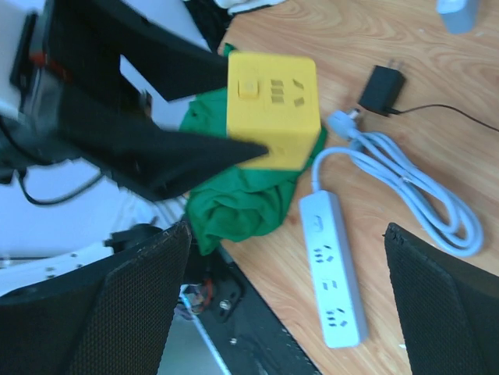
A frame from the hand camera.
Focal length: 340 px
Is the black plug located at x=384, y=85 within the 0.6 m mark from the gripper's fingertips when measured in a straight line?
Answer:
Yes.
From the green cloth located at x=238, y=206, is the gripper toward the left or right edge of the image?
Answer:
Right.
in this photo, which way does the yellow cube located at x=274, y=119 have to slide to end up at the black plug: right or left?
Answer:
Right.
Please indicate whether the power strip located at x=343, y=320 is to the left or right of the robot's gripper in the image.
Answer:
Right.
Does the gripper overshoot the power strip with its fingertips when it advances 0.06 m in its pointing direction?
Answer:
Yes.
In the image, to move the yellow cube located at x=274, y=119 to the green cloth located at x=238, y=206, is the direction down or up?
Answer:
Down.
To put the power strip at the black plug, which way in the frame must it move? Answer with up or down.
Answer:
Up.
